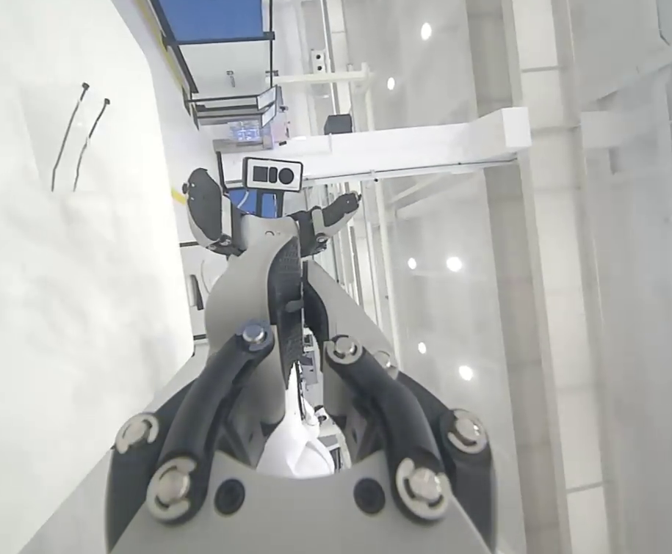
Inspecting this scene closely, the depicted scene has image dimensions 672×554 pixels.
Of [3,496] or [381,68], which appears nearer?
[3,496]

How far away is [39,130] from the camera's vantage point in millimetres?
268

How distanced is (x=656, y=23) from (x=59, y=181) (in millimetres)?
3400

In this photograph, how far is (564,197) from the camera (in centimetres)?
292.0

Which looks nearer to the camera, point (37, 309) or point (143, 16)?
point (37, 309)

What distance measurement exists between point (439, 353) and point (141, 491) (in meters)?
4.89

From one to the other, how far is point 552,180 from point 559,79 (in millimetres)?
816

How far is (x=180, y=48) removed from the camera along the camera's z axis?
2671 millimetres

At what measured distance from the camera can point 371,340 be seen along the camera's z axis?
99mm

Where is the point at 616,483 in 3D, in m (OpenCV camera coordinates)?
(2.282, 1.677, 2.962)

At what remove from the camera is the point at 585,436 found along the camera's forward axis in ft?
9.99

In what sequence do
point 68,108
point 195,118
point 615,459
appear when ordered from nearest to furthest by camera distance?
point 68,108 → point 615,459 → point 195,118

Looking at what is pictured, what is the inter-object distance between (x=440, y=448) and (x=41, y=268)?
329mm

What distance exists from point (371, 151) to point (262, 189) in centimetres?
293.9

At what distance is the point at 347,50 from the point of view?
4.76 metres

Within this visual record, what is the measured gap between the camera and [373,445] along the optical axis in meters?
0.08

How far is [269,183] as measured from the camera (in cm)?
36.2

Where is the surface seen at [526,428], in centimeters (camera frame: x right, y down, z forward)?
(187.4, 149.4, 358.9)

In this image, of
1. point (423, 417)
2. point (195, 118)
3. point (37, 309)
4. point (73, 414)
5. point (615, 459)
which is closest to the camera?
point (423, 417)

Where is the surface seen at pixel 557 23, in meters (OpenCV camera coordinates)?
(1.779, -2.054, 2.757)

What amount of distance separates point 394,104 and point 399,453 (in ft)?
16.46

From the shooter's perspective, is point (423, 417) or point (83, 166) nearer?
point (423, 417)

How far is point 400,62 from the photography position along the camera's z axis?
13.785ft
